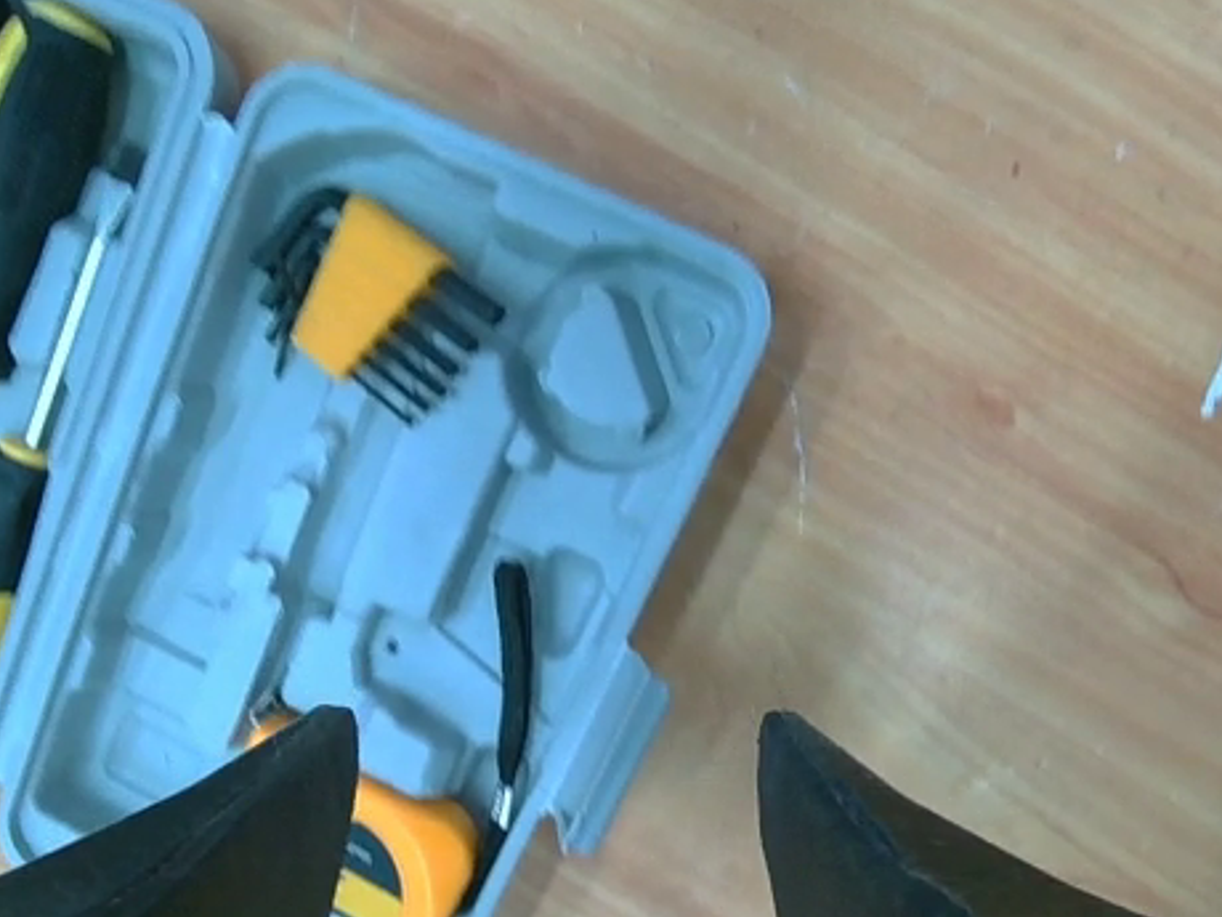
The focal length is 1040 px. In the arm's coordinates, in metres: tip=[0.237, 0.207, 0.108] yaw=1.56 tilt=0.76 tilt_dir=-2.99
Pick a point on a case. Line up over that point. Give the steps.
Case: at (253, 535)
Spot straight below the gripper: (620, 656)
Gap right in the picture ≈ -0.090 m
Gap up in the picture ≈ 0.024 m
Picture right, in the arm's axes = (cos(yaw), sin(yaw)) = (cos(1.56), sin(1.56)) = (0.011, 1.000)
Picture up, in the arm's axes = (-sin(yaw), cos(yaw)) = (-1.000, 0.011)
Move = gap right × picture right + gap up × picture up = -0.090 × (0.011, 1.000) + 0.024 × (-1.000, 0.011) = (-0.025, -0.090) m
Goal = tip + move = (0.237, 0.207) + (-0.025, -0.090) = (0.212, 0.117) m
Distance to move = √((-0.025)² + (-0.090)²) = 0.093 m
Lined up already (within 0.02 m)? 0.093 ≥ 0.02, so no
